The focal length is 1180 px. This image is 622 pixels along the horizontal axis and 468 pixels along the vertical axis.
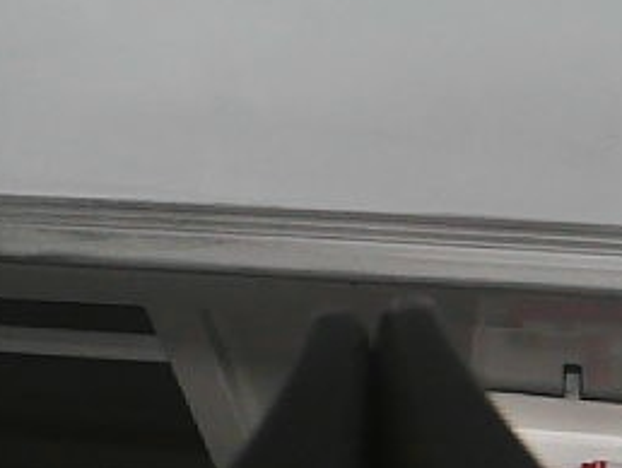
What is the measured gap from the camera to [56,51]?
337 mm

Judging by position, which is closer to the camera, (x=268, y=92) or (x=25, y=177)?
(x=268, y=92)

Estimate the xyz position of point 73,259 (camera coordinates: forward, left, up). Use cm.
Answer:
(35.5, 6.9, -0.7)

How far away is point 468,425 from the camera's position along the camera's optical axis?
0.300 feet

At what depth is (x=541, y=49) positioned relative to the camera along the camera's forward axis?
29.9 centimetres

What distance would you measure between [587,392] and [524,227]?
144 mm

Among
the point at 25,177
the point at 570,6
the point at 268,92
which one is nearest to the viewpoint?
the point at 570,6

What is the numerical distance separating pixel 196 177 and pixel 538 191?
9.7 centimetres

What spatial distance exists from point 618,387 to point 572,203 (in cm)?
14.5

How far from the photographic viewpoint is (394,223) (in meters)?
0.330

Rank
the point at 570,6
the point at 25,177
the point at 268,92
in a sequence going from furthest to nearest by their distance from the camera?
the point at 25,177, the point at 268,92, the point at 570,6

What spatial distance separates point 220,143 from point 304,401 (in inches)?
9.57

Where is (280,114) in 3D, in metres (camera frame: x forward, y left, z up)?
(0.326, 0.008, 0.033)

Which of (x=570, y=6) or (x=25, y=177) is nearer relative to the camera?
(x=570, y=6)

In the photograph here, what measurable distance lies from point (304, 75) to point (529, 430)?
0.193 m

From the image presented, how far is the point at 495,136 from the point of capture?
0.312 meters

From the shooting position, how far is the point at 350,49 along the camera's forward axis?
313mm

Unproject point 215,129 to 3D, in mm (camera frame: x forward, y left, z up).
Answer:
(333, 27, 29)

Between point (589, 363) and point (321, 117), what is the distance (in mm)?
161

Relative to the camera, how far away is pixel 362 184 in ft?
1.075

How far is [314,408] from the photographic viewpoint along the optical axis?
0.095 metres

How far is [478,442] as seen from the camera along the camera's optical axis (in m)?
0.089
